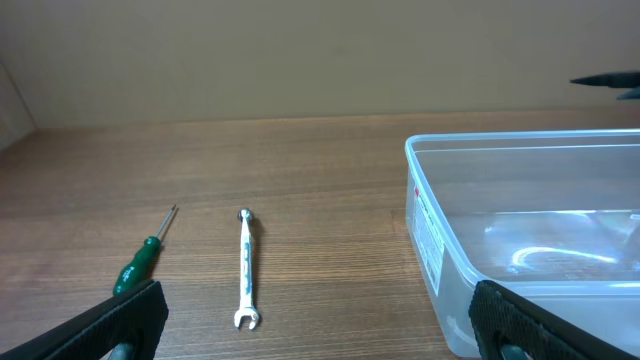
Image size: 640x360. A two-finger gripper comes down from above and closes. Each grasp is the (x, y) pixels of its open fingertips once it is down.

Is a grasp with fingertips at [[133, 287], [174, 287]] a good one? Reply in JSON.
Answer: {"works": false, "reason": "finger_hits_object"}

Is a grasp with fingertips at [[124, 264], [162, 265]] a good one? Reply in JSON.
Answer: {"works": true}

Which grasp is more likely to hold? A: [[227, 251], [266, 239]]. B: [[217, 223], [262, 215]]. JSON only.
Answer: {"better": "A", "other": "off_balance"}

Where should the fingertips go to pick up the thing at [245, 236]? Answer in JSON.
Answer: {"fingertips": [[231, 265], [264, 260]]}

